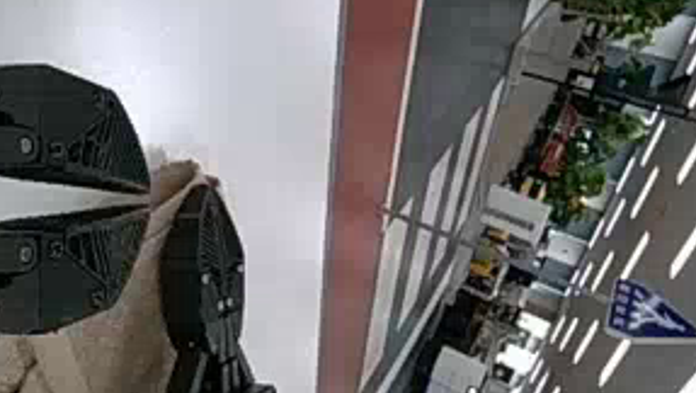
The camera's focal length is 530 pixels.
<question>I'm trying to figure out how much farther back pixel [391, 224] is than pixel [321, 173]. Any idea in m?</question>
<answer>About 3.60 m</answer>
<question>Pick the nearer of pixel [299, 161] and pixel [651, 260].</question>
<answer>Pixel [299, 161]</answer>
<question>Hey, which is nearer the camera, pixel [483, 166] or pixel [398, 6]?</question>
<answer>Pixel [398, 6]</answer>
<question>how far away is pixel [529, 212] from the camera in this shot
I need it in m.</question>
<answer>About 7.92 m</answer>
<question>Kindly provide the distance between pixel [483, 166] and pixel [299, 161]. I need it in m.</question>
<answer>About 7.14 m</answer>
